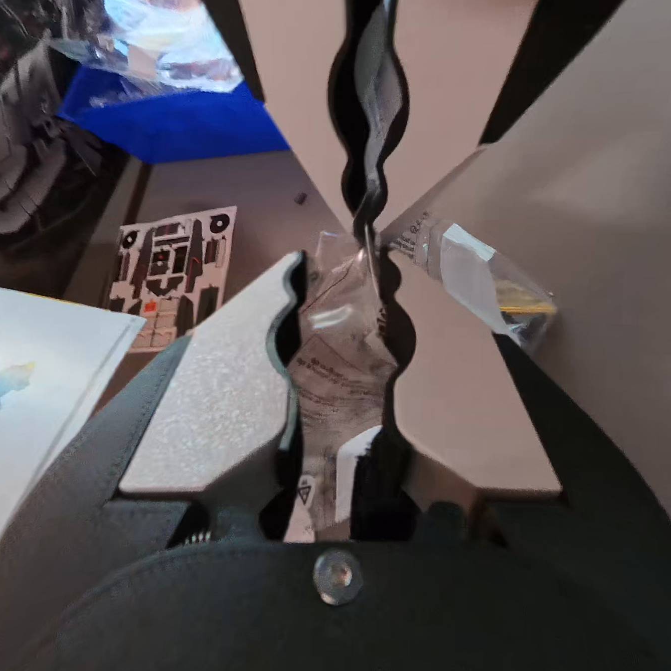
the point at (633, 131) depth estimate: 27cm
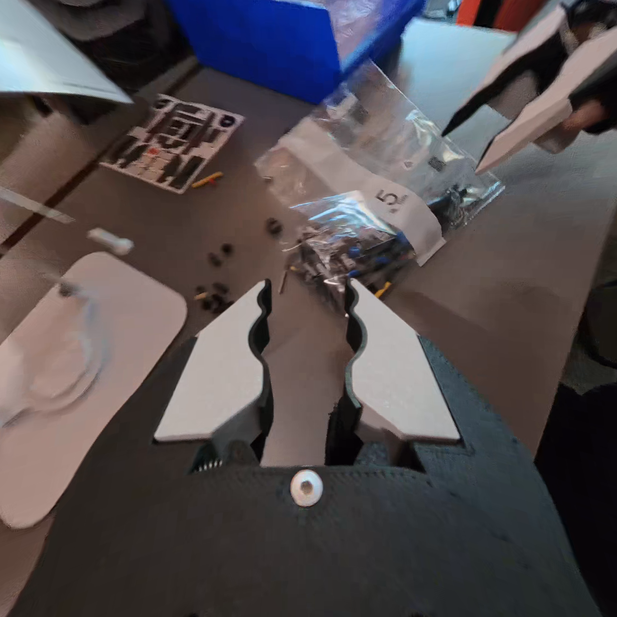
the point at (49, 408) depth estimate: 24cm
